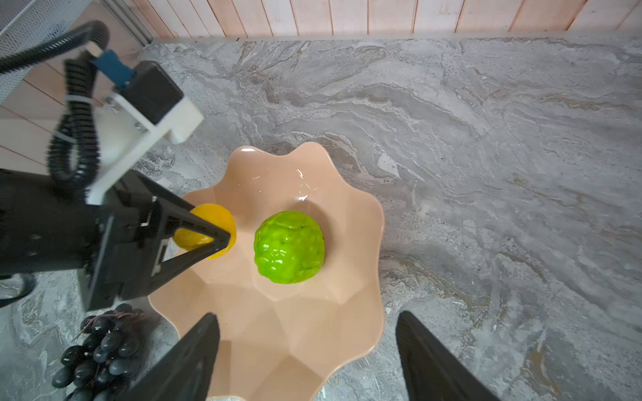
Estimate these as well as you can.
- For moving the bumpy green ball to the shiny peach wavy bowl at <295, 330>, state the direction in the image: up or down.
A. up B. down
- B
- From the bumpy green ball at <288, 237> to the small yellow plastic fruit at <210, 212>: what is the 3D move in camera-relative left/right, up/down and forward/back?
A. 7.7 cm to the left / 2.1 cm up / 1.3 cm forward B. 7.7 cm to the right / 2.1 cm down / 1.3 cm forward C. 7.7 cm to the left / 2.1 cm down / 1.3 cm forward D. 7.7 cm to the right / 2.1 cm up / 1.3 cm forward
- A
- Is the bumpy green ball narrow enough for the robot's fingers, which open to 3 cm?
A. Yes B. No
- B
